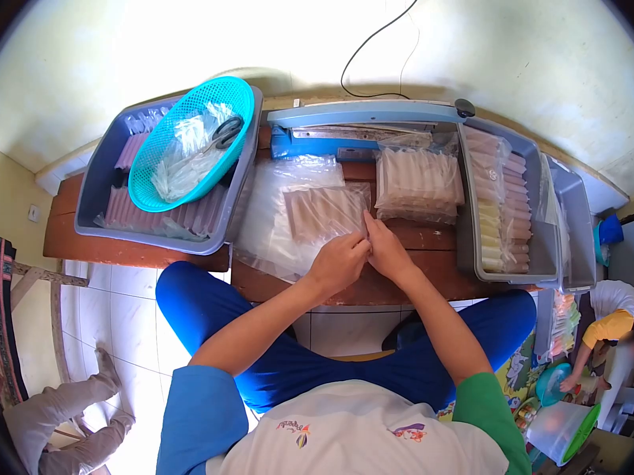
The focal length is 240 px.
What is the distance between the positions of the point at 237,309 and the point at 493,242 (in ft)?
1.87

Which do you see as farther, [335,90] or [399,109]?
[335,90]

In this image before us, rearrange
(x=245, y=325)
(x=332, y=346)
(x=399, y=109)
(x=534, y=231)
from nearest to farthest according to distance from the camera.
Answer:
1. (x=245, y=325)
2. (x=399, y=109)
3. (x=534, y=231)
4. (x=332, y=346)

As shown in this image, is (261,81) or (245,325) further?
(261,81)

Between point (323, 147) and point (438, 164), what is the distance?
253 millimetres

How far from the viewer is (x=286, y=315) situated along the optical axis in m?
0.37

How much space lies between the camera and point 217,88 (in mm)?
422

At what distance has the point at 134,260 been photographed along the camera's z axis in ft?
1.68

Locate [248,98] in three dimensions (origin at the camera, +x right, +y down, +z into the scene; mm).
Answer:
(-128, -259, 386)

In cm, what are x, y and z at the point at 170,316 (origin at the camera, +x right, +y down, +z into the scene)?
(-27.5, 14.5, 37.8)

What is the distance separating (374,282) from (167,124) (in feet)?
1.89

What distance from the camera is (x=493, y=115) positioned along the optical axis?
490 millimetres

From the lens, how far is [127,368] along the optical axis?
0.69m

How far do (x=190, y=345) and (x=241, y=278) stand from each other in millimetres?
178

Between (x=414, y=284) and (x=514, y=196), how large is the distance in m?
0.39

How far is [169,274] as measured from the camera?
40.9 centimetres

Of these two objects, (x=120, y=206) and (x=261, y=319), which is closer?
(x=261, y=319)

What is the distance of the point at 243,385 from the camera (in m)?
0.39

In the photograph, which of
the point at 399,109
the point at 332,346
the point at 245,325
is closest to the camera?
the point at 245,325

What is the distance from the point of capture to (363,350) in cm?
74.1

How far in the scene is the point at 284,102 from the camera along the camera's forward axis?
0.54 m

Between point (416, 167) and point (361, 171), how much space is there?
13.7 centimetres

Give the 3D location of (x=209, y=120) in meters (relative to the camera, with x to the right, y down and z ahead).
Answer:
(-0.240, -0.265, 0.465)
